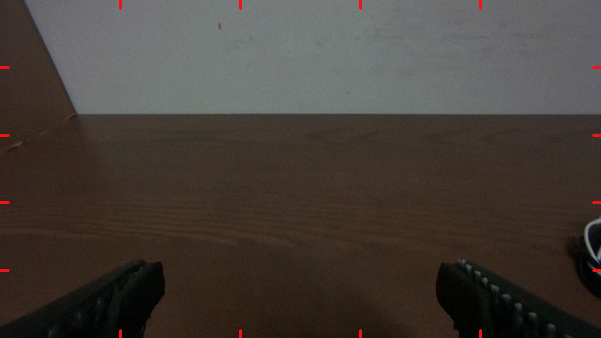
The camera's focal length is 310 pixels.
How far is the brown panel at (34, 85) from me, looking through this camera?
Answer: 55.7 cm.
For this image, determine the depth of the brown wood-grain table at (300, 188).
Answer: 40.3 cm.
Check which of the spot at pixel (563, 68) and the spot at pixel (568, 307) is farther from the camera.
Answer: The spot at pixel (563, 68).
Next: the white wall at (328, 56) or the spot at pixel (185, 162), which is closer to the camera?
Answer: The spot at pixel (185, 162).
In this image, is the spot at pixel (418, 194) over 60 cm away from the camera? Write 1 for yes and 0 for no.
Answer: 0
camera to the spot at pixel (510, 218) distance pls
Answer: 34.2 cm.
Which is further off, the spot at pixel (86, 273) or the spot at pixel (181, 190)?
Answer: The spot at pixel (181, 190).
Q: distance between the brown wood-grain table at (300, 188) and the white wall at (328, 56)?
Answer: 27.6 cm.
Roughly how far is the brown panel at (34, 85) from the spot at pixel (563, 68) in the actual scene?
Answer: 95.4 cm.
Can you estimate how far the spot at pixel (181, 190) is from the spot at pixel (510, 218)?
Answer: 40.4 cm.
